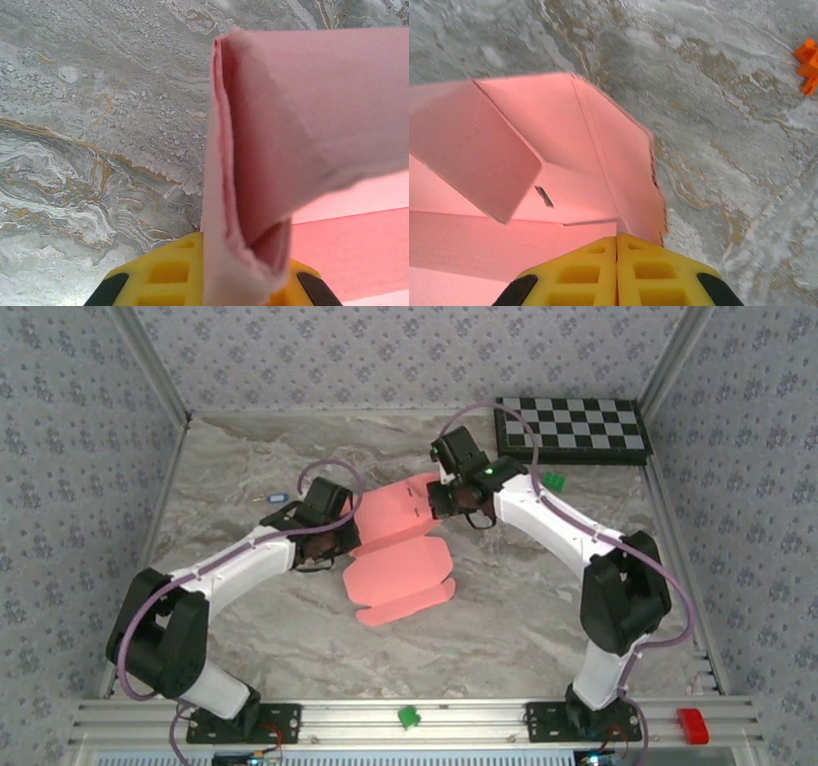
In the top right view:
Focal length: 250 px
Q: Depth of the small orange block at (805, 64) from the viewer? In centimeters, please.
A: 21.4 cm from the camera.
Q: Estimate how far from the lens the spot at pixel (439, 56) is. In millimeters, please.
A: The spot at pixel (439, 56) sits about 269 mm away.
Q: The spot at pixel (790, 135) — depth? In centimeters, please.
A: 22.1 cm or so.
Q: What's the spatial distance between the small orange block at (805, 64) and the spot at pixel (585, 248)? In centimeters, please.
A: Just about 24.5 cm.
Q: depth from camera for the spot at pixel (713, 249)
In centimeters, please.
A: About 21.7 cm from the camera.
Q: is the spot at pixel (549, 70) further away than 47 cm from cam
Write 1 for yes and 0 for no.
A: 0
